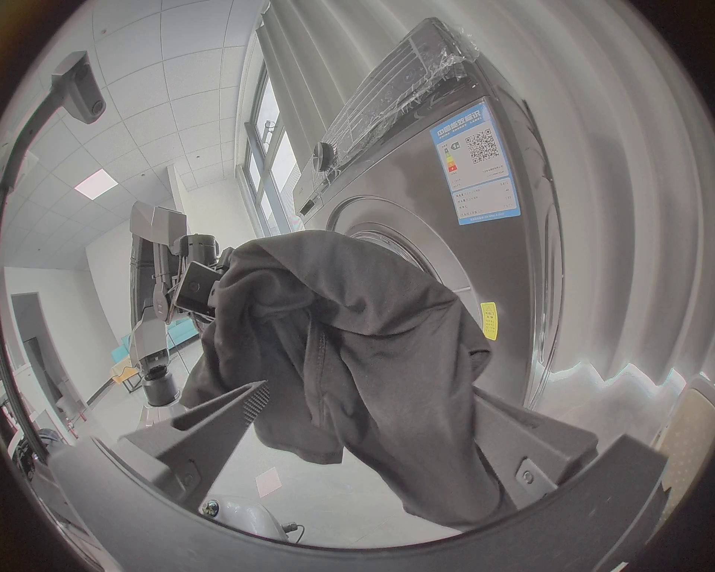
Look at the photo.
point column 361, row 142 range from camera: 240 mm
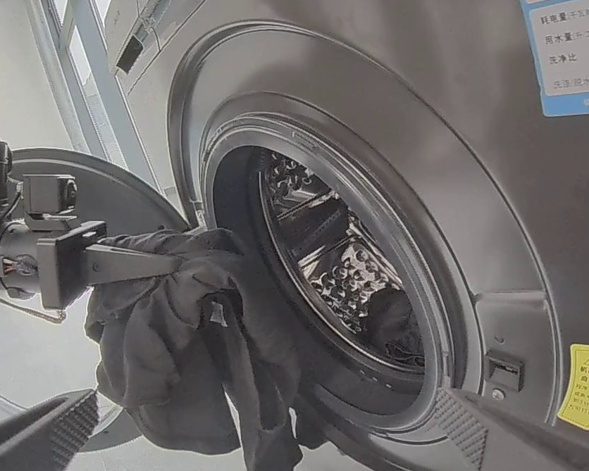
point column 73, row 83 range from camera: 2850 mm
